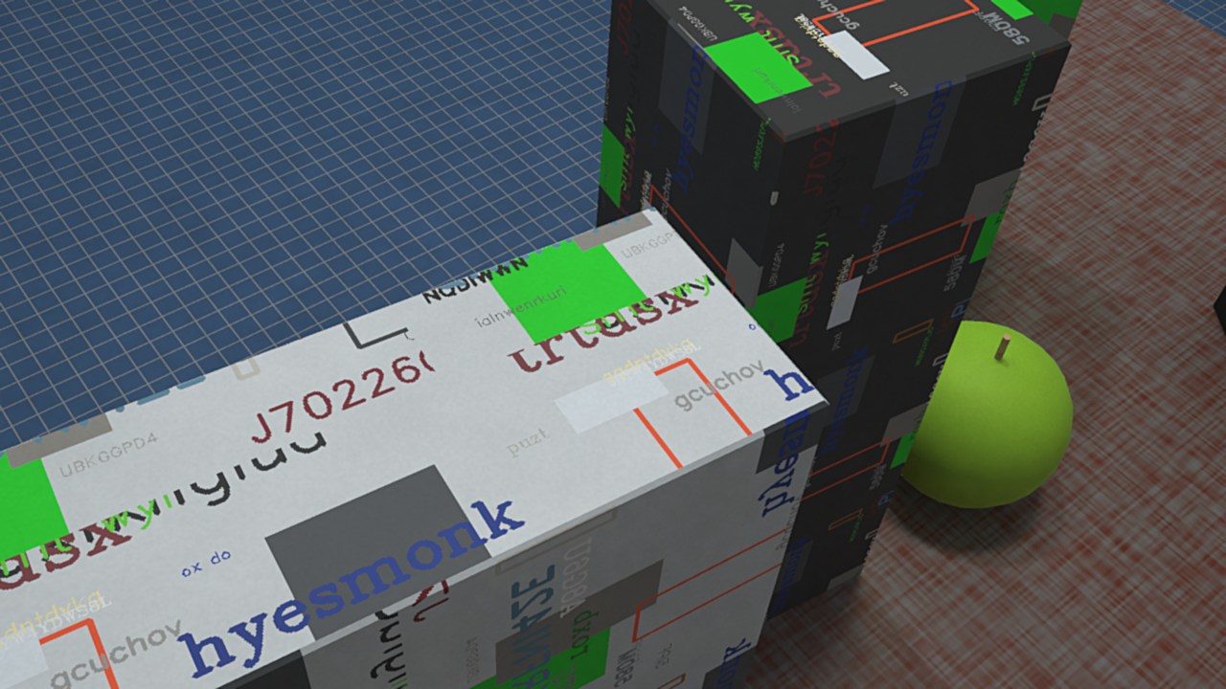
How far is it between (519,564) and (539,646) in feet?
0.097

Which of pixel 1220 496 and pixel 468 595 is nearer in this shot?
pixel 468 595

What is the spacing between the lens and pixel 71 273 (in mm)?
1383

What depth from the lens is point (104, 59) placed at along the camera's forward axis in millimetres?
1634

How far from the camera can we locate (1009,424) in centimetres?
40.1

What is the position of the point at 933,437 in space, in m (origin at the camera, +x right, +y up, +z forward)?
(0.104, -0.030, 0.408)

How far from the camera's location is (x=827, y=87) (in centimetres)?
24.6

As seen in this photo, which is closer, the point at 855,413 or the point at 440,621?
the point at 440,621

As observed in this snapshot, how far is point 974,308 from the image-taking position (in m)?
0.508

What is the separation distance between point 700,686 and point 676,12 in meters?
0.142

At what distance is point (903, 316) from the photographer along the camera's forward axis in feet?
1.012

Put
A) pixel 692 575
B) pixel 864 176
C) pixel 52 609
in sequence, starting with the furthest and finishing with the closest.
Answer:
pixel 864 176
pixel 692 575
pixel 52 609

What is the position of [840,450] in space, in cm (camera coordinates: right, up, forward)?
(6.2, -2.9, 34.4)

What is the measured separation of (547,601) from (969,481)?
24.4 cm

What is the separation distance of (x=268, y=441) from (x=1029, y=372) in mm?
285

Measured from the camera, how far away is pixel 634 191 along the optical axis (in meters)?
0.301

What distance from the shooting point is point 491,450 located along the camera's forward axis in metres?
0.195
